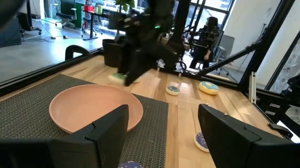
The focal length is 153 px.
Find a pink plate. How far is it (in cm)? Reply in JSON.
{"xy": [89, 109], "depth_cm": 34.8}
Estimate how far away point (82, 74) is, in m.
0.519
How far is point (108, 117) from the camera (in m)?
0.082
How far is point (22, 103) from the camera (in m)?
0.326
